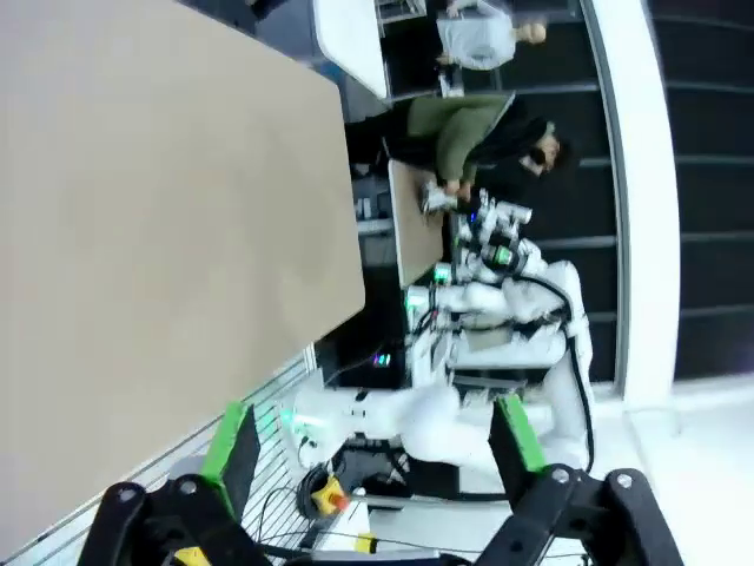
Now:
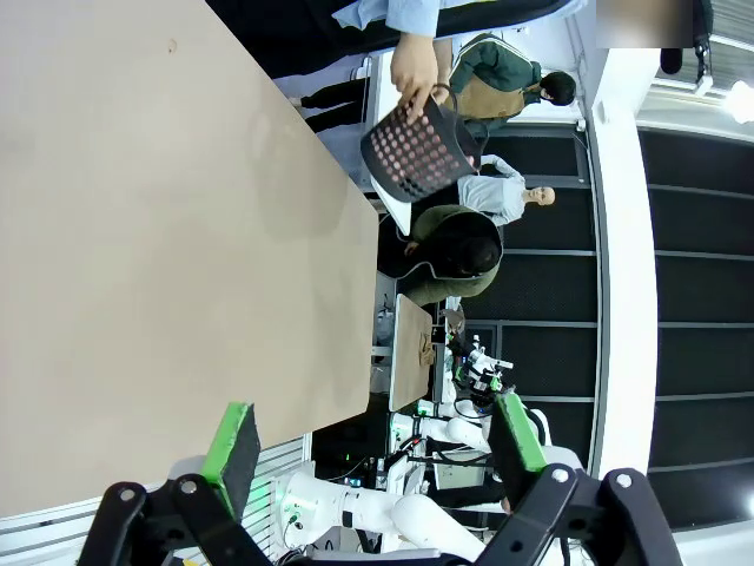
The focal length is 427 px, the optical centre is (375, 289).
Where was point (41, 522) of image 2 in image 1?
[39, 538]
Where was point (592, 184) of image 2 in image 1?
[584, 16]
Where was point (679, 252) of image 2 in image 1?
[690, 84]
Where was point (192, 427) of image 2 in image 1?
[134, 415]
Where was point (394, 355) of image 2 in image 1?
[396, 226]
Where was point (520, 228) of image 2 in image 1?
[516, 69]
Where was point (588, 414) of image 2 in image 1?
[613, 255]
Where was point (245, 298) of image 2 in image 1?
[162, 249]
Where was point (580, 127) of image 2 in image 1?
out of view
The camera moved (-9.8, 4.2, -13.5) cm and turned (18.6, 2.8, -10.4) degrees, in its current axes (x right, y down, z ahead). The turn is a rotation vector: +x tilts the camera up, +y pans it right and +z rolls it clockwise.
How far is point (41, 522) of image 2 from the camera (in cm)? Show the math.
In image 1: (39, 538)
Lens distortion: too large to triangulate
Estimated depth ≈ 35.5 cm
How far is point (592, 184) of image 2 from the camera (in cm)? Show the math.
In image 1: (584, 16)
Lens distortion: too large to triangulate
Estimated depth ≈ 481.0 cm
